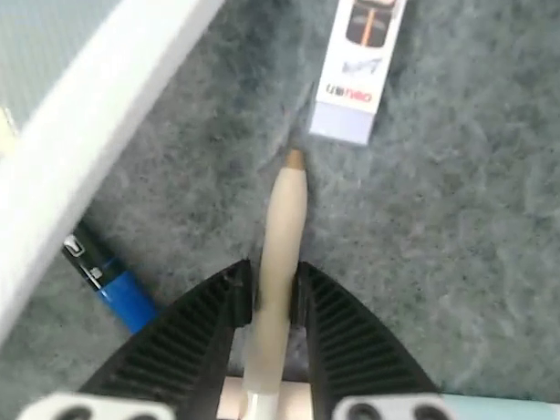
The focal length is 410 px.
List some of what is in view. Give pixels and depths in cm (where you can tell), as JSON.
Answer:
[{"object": "eraser", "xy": [361, 62]}, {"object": "pencil", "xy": [282, 218], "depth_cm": 12.5}, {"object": "blue pen", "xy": [113, 281], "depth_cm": 12.2}]

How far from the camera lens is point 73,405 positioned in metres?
0.073

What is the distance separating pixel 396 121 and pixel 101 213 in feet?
0.311

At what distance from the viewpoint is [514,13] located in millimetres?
122

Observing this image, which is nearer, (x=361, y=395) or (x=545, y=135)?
(x=361, y=395)

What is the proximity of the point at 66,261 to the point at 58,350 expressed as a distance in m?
0.030

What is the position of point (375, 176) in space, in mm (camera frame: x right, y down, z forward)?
(30, -11, 129)

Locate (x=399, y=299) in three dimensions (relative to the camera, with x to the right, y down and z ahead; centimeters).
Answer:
(3.9, 2.9, 13.5)

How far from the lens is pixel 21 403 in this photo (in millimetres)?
135

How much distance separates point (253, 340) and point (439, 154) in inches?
3.21

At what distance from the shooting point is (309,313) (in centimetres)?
11.0

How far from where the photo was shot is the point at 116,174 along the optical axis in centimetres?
12.7

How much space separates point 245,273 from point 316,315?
0.027m

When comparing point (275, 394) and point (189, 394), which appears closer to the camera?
point (189, 394)

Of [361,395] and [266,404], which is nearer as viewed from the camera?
[361,395]

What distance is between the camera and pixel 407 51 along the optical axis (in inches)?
4.84

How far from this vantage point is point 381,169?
5.07 inches

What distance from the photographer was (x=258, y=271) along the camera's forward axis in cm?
13.1
